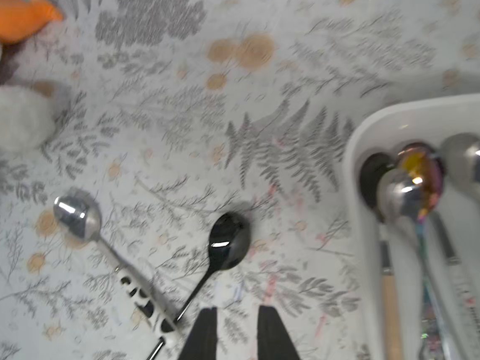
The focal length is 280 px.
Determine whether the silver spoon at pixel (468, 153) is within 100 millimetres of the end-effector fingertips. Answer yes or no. no
